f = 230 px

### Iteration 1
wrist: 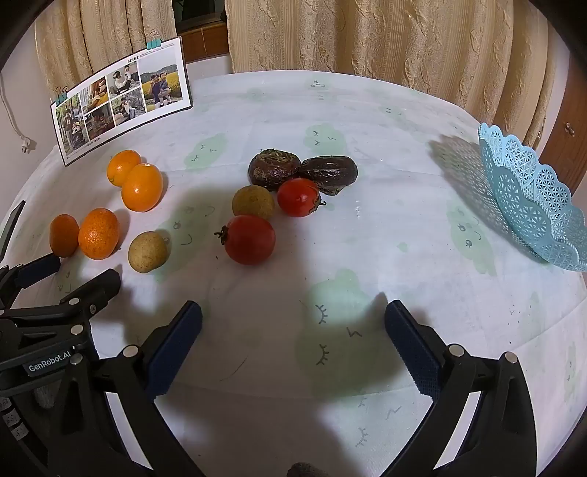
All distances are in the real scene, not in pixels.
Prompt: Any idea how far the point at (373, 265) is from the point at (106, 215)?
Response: Around 187 mm, point to point.

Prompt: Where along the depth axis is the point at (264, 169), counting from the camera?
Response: Approximately 157 mm.

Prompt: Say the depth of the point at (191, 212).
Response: 158 mm from the camera.


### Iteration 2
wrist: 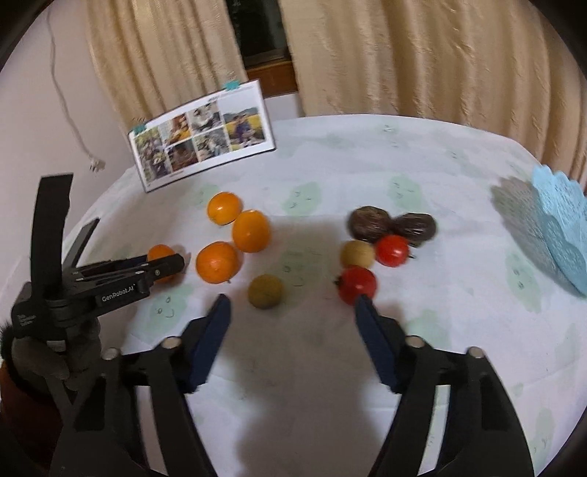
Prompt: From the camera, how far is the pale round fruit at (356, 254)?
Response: Close to 167 mm.

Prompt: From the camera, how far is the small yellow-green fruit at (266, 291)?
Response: Close to 160 mm.

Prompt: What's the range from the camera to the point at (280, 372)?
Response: It's 133 mm away.

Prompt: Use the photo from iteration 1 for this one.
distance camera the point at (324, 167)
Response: About 146 mm.


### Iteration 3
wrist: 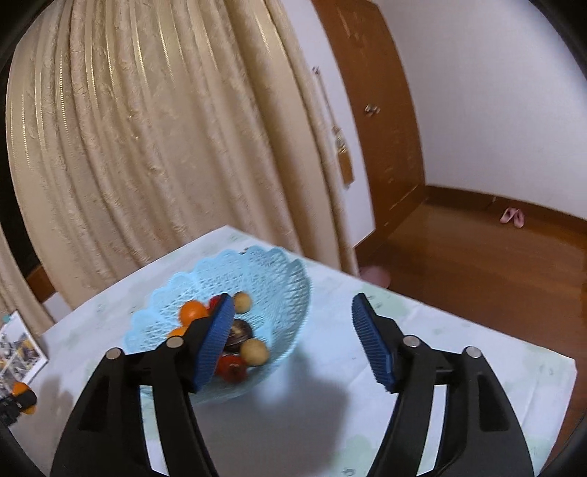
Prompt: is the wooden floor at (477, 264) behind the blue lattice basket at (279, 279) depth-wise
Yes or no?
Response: Yes

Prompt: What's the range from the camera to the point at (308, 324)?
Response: It's 218 mm away.

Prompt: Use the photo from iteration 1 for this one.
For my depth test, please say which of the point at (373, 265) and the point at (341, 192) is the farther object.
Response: The point at (341, 192) lies farther out.

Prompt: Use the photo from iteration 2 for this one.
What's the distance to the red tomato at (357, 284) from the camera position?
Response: Estimated at 145 mm.

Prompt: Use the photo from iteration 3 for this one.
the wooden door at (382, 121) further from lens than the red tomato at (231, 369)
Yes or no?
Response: Yes

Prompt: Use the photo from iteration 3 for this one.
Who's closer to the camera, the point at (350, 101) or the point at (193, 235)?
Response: The point at (193, 235).

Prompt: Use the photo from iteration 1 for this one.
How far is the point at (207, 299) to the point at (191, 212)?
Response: Best guess: 74 mm.

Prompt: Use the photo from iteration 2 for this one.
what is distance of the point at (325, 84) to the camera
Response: Around 556 mm.

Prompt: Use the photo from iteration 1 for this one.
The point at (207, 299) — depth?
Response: Estimated at 118 mm.

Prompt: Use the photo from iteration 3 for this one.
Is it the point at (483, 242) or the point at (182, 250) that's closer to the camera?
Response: The point at (182, 250), it seems.

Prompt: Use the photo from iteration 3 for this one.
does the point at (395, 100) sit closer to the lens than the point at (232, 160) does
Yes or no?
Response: No

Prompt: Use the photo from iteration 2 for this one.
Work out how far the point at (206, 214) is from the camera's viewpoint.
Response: It's roughly 285 mm from the lens.

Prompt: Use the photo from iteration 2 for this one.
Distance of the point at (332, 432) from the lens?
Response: Looks like 97 mm.

